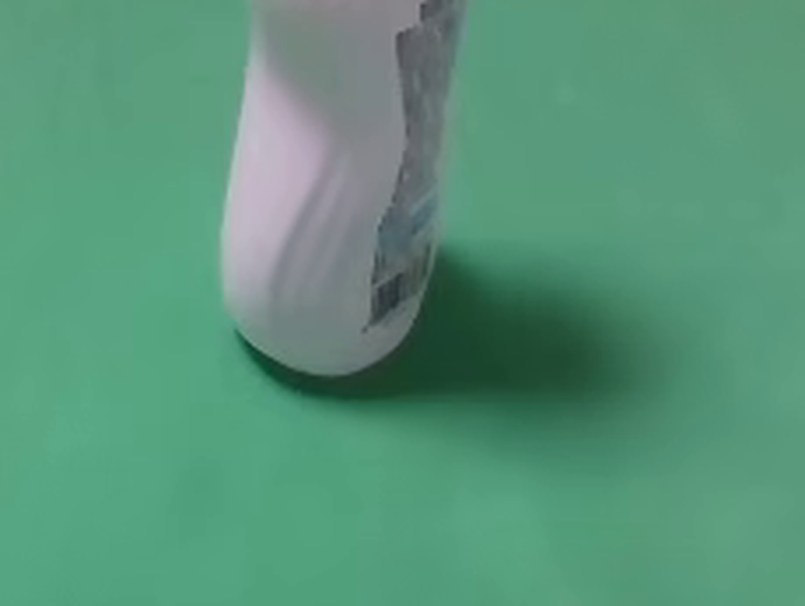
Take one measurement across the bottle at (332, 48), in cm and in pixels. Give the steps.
Physical span ≈ 3.4 cm
Edge pixels: (254, 43), (453, 57)
Span in pixels = √((453 - 254)² + (57 - 43)²) = 199 px
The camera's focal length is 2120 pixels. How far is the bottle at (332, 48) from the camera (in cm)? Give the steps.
Distance from the camera = focal length × physical span / span in pixels = 2120 × 3.4 / 199 = 36.2 cm
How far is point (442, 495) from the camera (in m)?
0.42
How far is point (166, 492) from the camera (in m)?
0.42
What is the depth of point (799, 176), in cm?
46.5
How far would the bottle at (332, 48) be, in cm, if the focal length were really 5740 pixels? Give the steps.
Distance from the camera = focal length × physical span / span in pixels = 5740 × 3.4 / 199 = 98.1 cm
